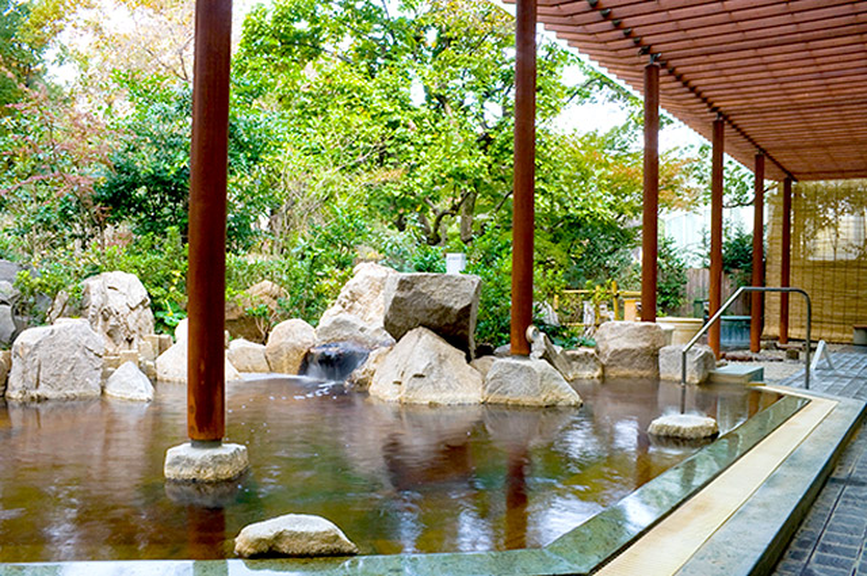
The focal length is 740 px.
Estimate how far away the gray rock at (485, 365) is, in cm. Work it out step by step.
Edges: (480, 375), (497, 358)
Physical span ≈ 25.9 cm
Apparent span = √((497 − 480)² + (375 − 358)²) = 24 px
Depth = focal length × physical span ÷ apparent span = 740 × 25.9 ÷ 24 = 798.6 cm
